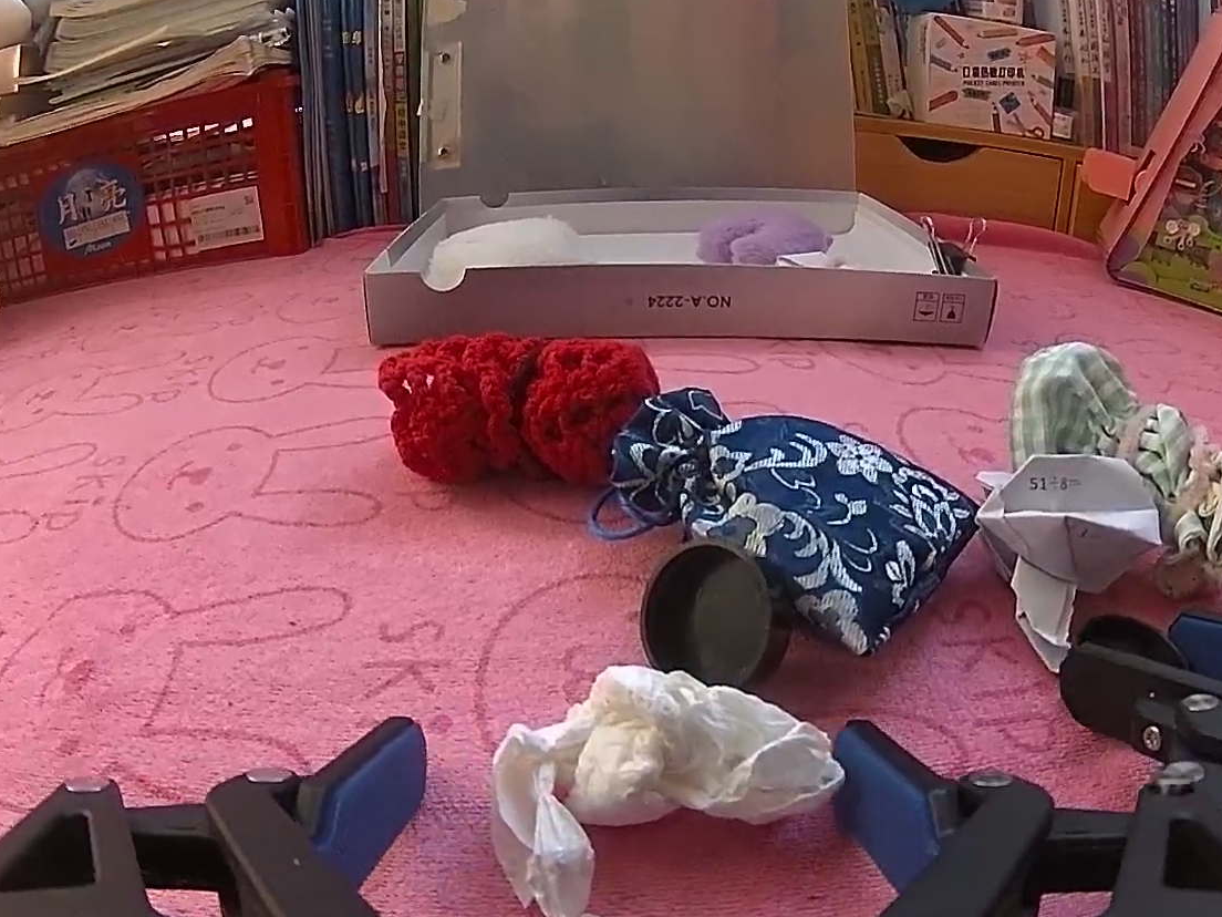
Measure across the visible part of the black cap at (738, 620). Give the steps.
Physical size ≈ 3.3 cm
Opposite edges: (646, 592), (789, 636)
Apparent size = sqrt((789 - 646)^2 + (636 - 592)^2) = 150 px
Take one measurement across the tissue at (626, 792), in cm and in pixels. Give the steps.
Physical size ≈ 5.3 cm
Opposite edges: (506, 875), (761, 700)
Apparent size = sqrt((761 - 506)^2 + (875 - 700)^2) = 309 px
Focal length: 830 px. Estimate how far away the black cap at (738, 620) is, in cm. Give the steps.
Distance = focal length * physical size / apparent size = 830 * 3.3 / 150 = 18.3 cm
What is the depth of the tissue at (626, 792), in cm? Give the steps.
Distance = focal length * physical size / apparent size = 830 * 5.3 / 309 = 14.2 cm
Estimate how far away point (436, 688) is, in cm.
18.2
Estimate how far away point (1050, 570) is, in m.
0.197
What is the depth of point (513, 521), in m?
0.241
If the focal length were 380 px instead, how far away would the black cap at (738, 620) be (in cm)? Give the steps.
Distance = focal length * physical size / apparent size = 380 * 3.3 / 150 = 8.4 cm
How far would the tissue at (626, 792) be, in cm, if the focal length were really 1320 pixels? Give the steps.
Distance = focal length * physical size / apparent size = 1320 * 5.3 / 309 = 22.6 cm
